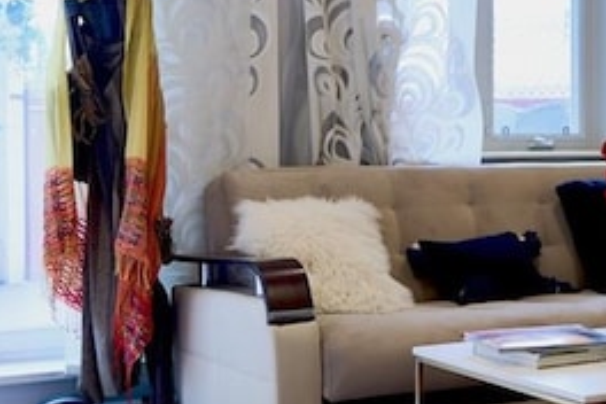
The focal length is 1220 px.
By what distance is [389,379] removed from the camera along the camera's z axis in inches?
128

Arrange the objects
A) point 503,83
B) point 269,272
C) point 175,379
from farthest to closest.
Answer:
point 503,83, point 175,379, point 269,272

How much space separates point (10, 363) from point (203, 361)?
0.79 m

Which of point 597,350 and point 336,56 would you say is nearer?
point 597,350

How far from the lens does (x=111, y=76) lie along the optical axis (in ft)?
12.4

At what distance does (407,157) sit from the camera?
4.33 meters

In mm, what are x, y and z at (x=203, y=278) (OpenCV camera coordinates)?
(-310, 239, 3866)

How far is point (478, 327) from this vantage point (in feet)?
11.1

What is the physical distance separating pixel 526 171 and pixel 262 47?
103 centimetres

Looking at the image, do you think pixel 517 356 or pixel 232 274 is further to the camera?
pixel 232 274

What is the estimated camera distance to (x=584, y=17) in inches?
200

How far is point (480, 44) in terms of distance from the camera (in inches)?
188

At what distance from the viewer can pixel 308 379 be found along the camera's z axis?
10.5 ft

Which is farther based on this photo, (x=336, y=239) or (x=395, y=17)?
(x=395, y=17)

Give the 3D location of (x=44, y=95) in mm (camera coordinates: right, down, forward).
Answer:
(-828, -345, 3996)

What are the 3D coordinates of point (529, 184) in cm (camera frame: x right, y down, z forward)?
(80, -6, 425)

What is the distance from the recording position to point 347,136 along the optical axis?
167 inches

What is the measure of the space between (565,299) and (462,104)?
92cm

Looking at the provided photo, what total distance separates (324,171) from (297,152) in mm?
327

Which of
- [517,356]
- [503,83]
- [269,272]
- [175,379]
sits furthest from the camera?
[503,83]

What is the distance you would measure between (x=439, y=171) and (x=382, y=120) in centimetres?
29

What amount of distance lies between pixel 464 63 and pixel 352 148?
55 cm

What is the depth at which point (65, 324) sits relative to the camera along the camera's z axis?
3.96 metres
